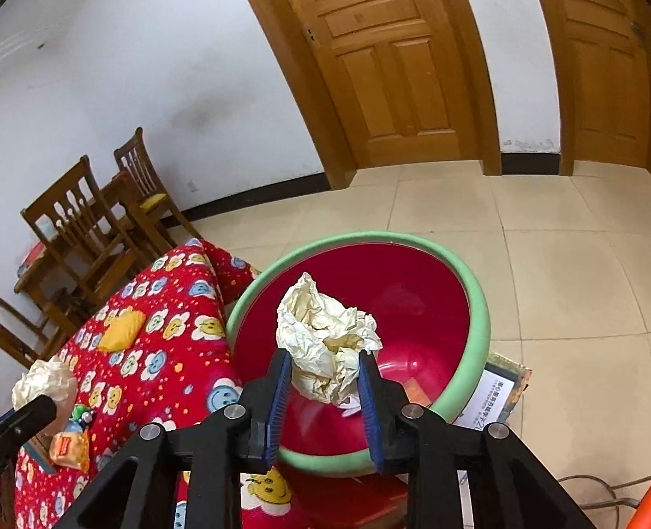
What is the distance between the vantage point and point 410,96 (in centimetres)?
132.0

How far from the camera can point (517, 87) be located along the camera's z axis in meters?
0.890

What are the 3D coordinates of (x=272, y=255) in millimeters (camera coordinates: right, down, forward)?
(-259, -43, 1380)

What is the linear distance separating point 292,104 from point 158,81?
1.012 metres

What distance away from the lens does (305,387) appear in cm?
11.7

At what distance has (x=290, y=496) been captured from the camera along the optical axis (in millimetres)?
122

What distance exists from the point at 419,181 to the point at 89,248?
1665mm

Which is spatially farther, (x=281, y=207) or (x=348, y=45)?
(x=281, y=207)

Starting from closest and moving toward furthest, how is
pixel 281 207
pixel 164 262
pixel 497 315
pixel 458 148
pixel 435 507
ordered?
1. pixel 435 507
2. pixel 164 262
3. pixel 497 315
4. pixel 458 148
5. pixel 281 207

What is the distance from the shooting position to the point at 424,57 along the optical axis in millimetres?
1125

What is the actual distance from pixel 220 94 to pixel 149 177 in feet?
2.237

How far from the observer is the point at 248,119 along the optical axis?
58.60 inches

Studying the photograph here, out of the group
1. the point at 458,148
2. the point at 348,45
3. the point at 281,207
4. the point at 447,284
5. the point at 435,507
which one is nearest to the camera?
the point at 435,507

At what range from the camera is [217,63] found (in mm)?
1245

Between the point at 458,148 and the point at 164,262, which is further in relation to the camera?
the point at 458,148

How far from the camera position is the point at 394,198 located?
1376 millimetres

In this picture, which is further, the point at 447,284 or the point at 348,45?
the point at 348,45

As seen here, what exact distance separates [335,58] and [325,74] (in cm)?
11.9

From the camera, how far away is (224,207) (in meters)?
2.044

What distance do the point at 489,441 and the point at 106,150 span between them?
9.848 ft

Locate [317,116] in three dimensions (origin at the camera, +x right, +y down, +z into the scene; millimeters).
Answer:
(-41, -793, 1376)

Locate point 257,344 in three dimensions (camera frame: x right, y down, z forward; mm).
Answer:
(-75, 87, 300)

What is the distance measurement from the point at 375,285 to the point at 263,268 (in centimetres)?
105.1
